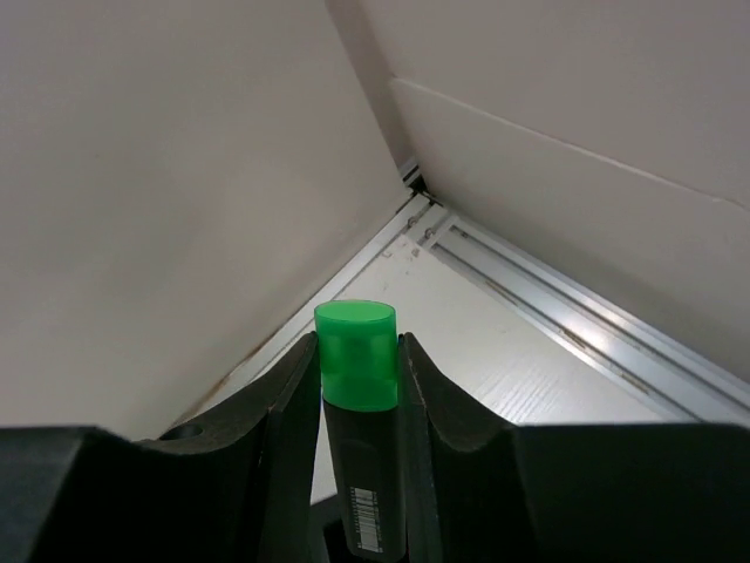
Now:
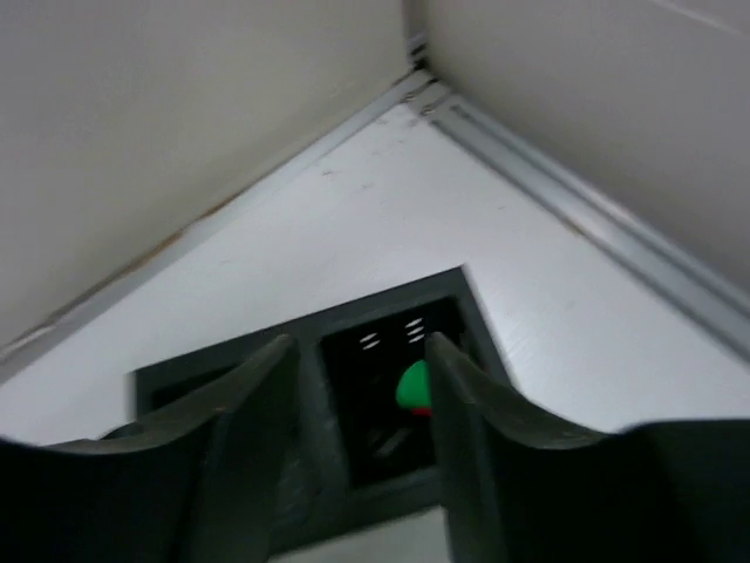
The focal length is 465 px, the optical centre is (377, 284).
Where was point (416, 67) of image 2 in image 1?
[414, 191]
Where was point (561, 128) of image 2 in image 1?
[550, 243]
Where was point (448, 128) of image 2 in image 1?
[449, 249]
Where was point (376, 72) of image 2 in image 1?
[378, 207]
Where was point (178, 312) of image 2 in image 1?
hidden
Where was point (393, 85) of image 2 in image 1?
[396, 212]
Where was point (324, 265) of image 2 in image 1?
hidden
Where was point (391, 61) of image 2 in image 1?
[391, 192]
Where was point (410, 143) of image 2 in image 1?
[415, 272]
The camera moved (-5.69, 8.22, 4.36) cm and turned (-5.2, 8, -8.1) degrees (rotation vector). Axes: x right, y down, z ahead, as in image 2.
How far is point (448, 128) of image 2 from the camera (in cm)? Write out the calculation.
In image 1: (449, 249)
Lens distortion: small
Without the rotation = (449, 249) rotated by (5.2, -8, 8.1) degrees = (391, 213)
Parallax in y = 213 - 128 = 85 px
Pixels from centre = 213 - 284 = -71 px
Depth = (focal length × move down - pixels from centre × move ahead) / parallax = (465 × 8.22 - (-71) × 4.36) / 85 = (3822.3 - (-309.56)) / 85 = 4131.86 / 85 = 48.6 cm
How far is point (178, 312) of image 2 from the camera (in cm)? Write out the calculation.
In image 1: hidden, so can't triangulate
Depth ≈ 40.6 cm
